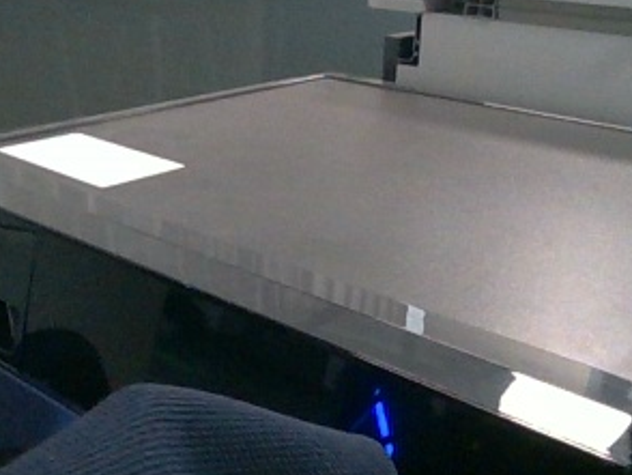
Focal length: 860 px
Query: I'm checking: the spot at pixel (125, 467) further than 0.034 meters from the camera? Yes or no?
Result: Yes.
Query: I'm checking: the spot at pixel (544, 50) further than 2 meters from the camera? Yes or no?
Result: No.
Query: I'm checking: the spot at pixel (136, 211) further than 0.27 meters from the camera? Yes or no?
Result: Yes.
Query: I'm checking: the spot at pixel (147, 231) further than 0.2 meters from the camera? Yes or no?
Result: Yes.
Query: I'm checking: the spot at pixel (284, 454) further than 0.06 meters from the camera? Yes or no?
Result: Yes.
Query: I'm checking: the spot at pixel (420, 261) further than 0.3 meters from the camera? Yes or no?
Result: Yes.
